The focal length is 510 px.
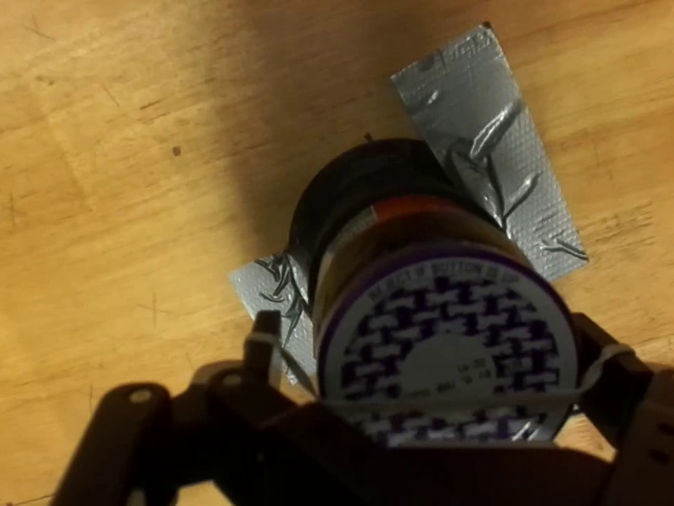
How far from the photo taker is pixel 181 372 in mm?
283

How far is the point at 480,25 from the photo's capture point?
0.228 m

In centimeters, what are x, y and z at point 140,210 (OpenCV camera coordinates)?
(-9.8, -2.1, 25.5)

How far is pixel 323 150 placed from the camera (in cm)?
24.6

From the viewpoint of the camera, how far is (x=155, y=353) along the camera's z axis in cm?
28.0

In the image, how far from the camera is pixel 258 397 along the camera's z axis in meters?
0.108

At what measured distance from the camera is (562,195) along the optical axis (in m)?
0.251

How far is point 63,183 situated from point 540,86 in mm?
232

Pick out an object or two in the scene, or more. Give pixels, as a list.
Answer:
- pale rubber band [453,403]

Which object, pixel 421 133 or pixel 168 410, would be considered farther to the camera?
pixel 421 133

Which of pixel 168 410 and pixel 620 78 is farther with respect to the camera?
pixel 620 78

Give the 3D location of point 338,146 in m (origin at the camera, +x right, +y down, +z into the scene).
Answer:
(0.001, -0.051, 0.245)

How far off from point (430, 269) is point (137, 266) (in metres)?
0.183

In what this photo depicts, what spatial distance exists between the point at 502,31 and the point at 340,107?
7.8 centimetres

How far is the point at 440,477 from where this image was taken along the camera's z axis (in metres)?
0.083

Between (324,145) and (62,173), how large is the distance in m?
0.130

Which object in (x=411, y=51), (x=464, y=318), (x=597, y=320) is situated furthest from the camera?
(x=597, y=320)

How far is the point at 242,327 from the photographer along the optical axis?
0.274 m
